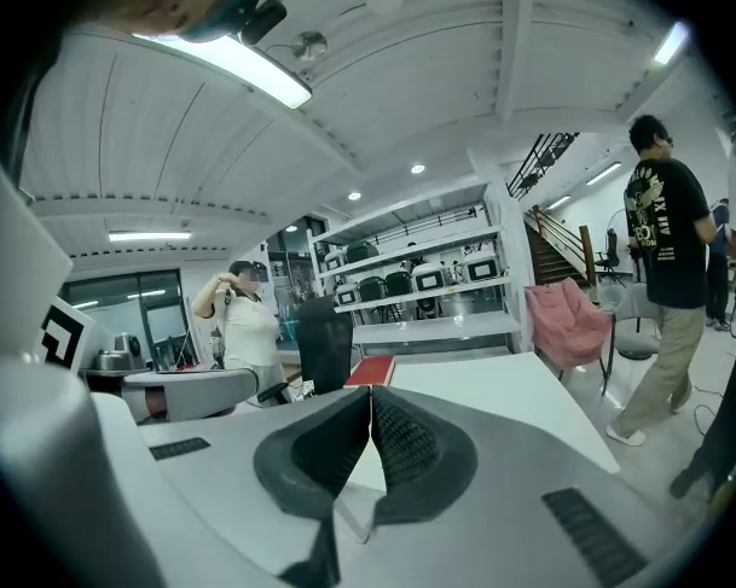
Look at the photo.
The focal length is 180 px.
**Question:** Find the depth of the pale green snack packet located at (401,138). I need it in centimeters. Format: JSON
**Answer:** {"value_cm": null}

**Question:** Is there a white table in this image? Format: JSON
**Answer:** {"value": true}

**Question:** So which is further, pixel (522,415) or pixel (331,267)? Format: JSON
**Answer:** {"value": "pixel (331,267)"}

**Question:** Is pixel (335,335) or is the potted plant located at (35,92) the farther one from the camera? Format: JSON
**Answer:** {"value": null}

